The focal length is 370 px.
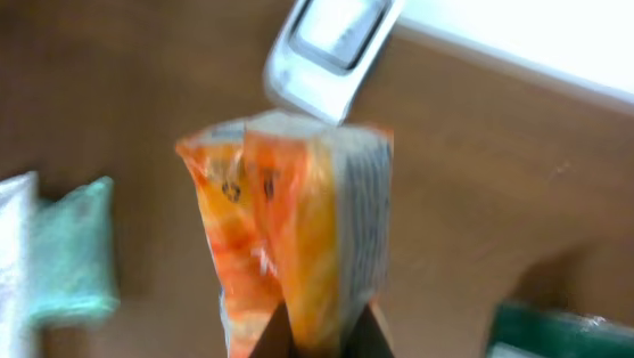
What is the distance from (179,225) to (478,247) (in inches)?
11.92

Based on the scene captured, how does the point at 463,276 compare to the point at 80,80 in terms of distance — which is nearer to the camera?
the point at 463,276

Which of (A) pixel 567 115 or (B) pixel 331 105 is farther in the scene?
(A) pixel 567 115

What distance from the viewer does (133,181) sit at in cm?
38.3

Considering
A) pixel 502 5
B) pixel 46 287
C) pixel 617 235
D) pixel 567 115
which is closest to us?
pixel 46 287

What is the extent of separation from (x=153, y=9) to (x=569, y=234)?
52.0 centimetres

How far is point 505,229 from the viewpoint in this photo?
373 millimetres

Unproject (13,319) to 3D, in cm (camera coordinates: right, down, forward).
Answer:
(-26.4, 12.2, 31.5)

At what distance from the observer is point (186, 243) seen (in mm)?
368

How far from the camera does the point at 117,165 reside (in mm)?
387

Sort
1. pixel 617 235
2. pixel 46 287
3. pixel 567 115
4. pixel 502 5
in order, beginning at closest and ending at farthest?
1. pixel 46 287
2. pixel 502 5
3. pixel 617 235
4. pixel 567 115

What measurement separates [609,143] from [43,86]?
24.55 inches

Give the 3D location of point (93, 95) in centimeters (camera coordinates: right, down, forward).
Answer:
(-24.6, -9.2, 40.7)

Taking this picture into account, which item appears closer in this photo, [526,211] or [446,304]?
[446,304]

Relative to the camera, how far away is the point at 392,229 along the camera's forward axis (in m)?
0.373

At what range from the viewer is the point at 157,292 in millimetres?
356

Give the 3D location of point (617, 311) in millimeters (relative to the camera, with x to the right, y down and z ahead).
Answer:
(294, 130, 354)

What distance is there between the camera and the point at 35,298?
31.7cm

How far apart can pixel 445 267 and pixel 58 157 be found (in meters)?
0.417

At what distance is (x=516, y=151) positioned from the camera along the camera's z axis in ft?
1.292

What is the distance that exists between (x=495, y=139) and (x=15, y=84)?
20.91 inches

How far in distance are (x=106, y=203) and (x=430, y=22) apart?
15.44 inches

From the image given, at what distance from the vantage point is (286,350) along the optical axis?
6.8 cm
